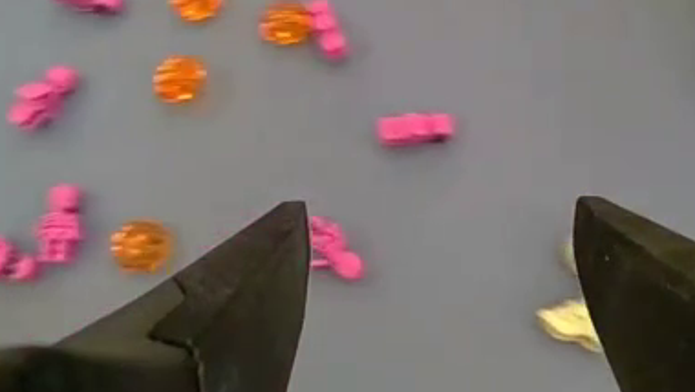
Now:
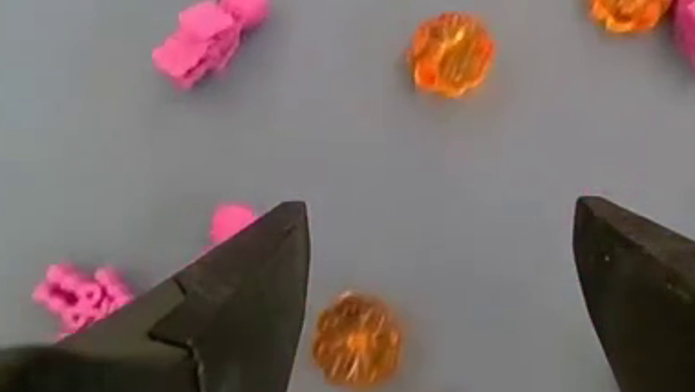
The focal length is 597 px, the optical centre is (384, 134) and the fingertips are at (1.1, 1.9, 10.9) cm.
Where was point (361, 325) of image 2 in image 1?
[142, 235]
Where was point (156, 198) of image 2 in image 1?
[18, 193]
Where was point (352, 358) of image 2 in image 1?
[138, 253]
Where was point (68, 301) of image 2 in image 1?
out of view
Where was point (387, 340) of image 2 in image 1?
[161, 241]
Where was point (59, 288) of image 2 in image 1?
out of view
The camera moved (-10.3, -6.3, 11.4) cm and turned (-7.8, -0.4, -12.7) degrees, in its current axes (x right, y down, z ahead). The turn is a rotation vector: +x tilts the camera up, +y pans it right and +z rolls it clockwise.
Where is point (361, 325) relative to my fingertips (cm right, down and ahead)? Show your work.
In image 1: (142, 235)
Lens distortion: small
Corrected for the turn = (142, 235) rotated by (7.8, 0.4, 12.7) degrees = (141, 99)
Shift in y = 99 - 325 = -226 px
Pixels from centre = 99 - 134 = -35 px
Depth = (focal length * move down - pixels from centre * move ahead) / shift = (597 * (-6.3) - (-35) * 11.4) / (-226) = (-3761.1 - (-399)) / (-226) = -3362.1 / (-226) = 14.9 cm
Right of the camera = (x - centre x) * depth / focal length = (361 - 384) * 14.9 / 597 = -0.6 cm
Down from the camera = (y - centre y) * depth / focal length = (325 - 134) * 14.9 / 597 = 4.8 cm
From the fingertips = (right, down, depth) - fingertips = (-0.6, 4.8, 14.9) - (1.1, 1.9, 10.9) = (-1.7, 2.9, 4.0) cm
Would closing now pinch that exact spot? no
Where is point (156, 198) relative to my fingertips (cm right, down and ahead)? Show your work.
In image 1: (18, 193)
Lens distortion: small
Corrected for the turn = (18, 193) rotated by (7.8, 0.4, 12.7) degrees = (27, 31)
Shift in y = 31 - 198 = -167 px
Pixels from centre = 31 - 134 = -103 px
Depth = (focal length * move down - pixels from centre * move ahead) / shift = (597 * (-6.3) - (-103) * 11.4) / (-167) = (-3761.1 - (-1174.2)) / (-167) = -2586.9 / (-167) = 15.5 cm
Right of the camera = (x - centre x) * depth / focal length = (156 - 384) * 15.5 / 597 = -5.9 cm
Down from the camera = (y - centre y) * depth / focal length = (198 - 134) * 15.5 / 597 = 1.7 cm
From the fingertips = (right, down, depth) - fingertips = (-5.9, 1.7, 15.5) - (1.1, 1.9, 10.9) = (-7.0, -0.2, 4.6) cm
Would closing now pinch that exact spot? no
